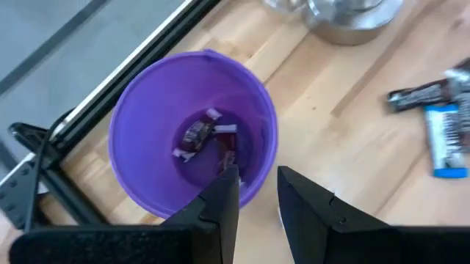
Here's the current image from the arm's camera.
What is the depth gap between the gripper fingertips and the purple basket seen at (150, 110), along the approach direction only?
14.5 cm.
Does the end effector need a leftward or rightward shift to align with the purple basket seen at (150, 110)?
Left.
